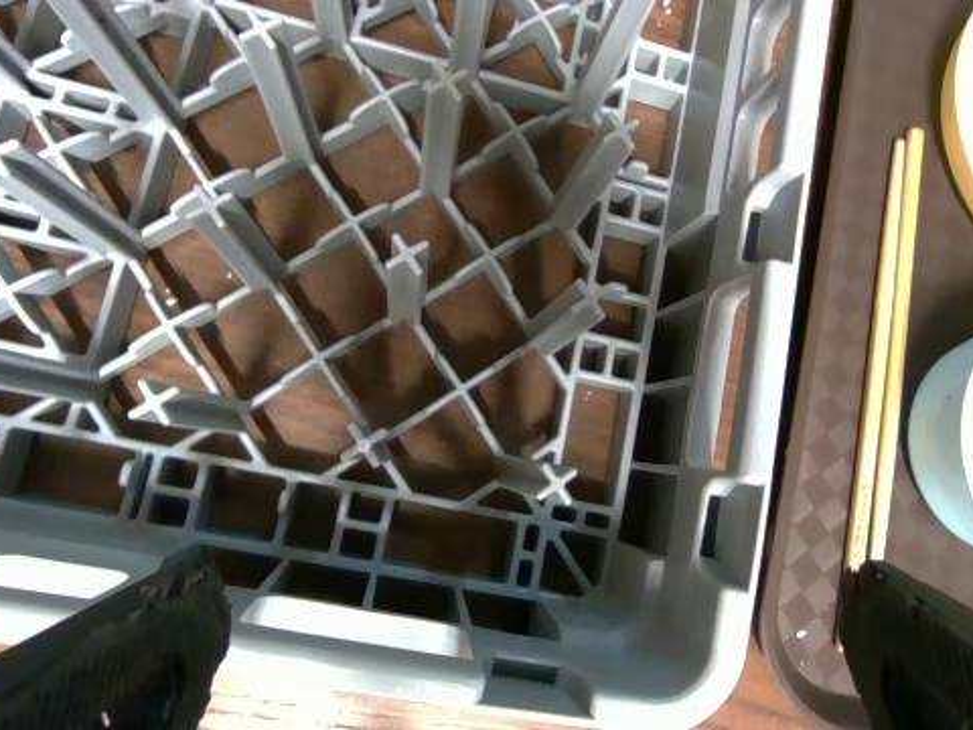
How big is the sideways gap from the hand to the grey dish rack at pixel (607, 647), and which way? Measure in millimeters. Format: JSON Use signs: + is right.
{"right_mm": 25}
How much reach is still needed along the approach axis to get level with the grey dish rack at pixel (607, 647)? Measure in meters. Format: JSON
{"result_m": 0.073}
